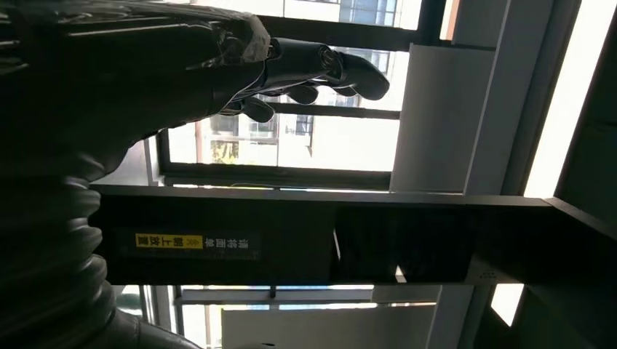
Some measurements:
Input: Camera distance of the spot at pixel (535, 281) (centimetres)? Number only.
Output: 49.9
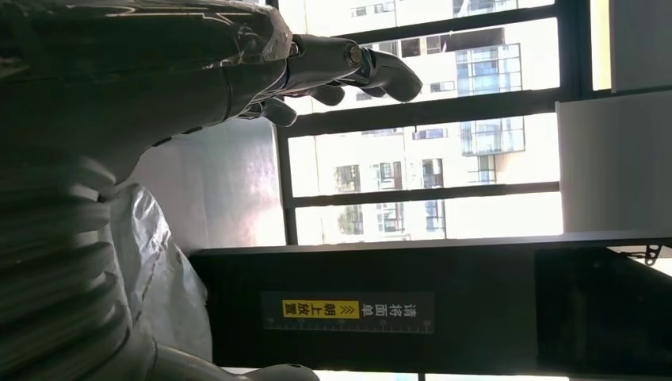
Input: Camera distance of the spot at pixel (208, 300) (centimetres)? Number only.
Output: 42.4
